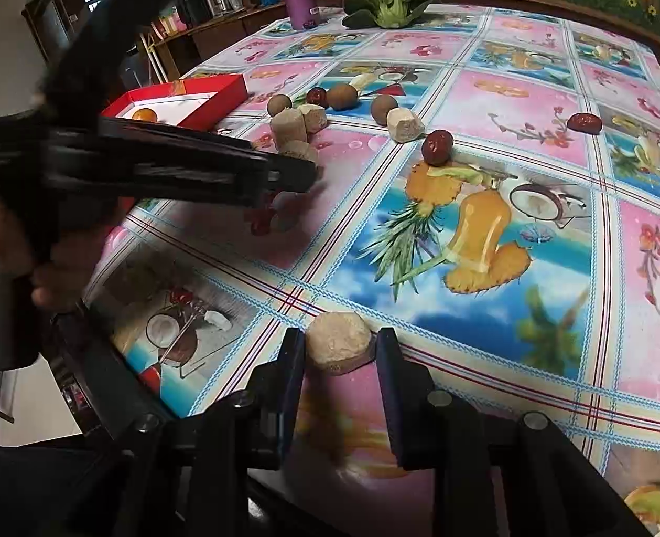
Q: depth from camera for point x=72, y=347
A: 15.1 cm or so.
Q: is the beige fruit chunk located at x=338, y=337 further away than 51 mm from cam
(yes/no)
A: Yes.
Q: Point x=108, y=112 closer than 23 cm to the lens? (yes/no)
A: No.
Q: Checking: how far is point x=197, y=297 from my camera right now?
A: Looks like 15.9 cm.
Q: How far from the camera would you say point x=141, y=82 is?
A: Roughly 305.2 cm from the viewpoint.
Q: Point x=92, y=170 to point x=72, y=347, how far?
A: The distance is about 14.3 cm.
